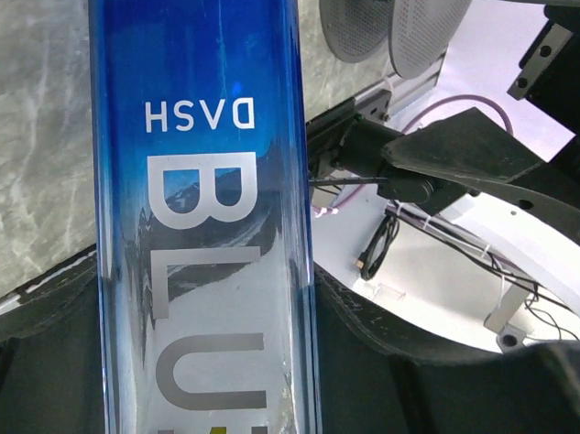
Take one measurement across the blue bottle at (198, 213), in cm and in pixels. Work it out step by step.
True size ≈ 5.7 cm
Edges: (97, 218), (308, 209)
Size in pixels = √((308 - 97)² + (218 - 209)²) = 211 px
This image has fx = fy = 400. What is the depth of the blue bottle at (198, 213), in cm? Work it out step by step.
Depth = focal length · true size / size in pixels = 400 · 5.7 / 211 = 10.8 cm
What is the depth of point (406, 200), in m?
0.397
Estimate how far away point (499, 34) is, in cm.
54.6
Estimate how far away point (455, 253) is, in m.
0.926
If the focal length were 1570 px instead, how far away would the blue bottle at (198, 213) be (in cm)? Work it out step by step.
Depth = focal length · true size / size in pixels = 1570 · 5.7 / 211 = 42.4 cm
